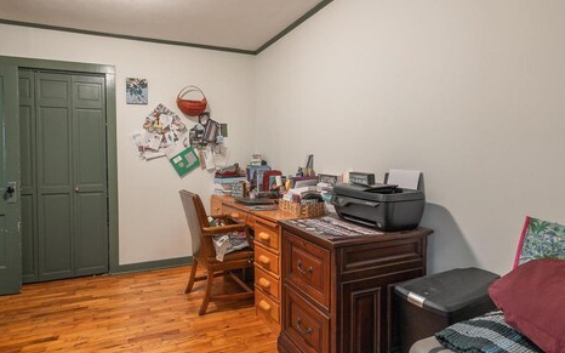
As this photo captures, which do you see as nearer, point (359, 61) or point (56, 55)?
point (359, 61)

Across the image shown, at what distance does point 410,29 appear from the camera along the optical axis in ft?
6.57

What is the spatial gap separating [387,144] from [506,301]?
49.4 inches

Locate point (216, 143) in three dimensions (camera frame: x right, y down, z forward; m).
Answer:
(-0.79, -0.38, 3.67)

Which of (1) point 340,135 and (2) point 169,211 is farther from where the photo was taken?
(2) point 169,211

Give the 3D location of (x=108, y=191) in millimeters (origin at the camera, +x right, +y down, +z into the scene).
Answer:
(-1835, 152, 3170)

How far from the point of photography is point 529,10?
1.51 metres

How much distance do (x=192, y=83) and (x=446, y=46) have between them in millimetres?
2588

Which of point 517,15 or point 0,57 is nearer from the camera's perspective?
point 517,15

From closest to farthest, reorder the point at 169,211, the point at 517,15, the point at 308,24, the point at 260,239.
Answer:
the point at 517,15 → the point at 260,239 → the point at 308,24 → the point at 169,211

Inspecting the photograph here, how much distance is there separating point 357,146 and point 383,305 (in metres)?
1.14

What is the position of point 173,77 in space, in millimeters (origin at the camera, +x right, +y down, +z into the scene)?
(-1218, -1104, 3439)

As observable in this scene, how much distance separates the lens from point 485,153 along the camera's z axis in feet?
5.50

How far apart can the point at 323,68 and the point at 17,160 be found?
2.82m

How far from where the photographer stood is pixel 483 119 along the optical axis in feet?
5.52

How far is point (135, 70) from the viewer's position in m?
3.25

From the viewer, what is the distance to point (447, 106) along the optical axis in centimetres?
183

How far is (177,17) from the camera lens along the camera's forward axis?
2.84 m

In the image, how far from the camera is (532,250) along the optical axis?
57.0 inches

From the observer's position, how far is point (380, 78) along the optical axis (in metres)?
2.20

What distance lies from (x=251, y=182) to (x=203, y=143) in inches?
29.0

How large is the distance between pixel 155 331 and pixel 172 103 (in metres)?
2.32

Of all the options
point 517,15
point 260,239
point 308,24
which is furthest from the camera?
point 308,24
